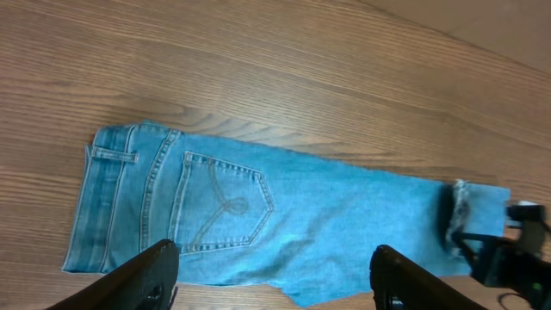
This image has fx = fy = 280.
Operator: To avoid the back pocket at (222, 202), does the gripper go right or left?
Robot: right
Operator: Please determine whether the denim at (278, 216) exceeds 240mm in straight-line distance from the gripper's fingertips.
Robot: yes
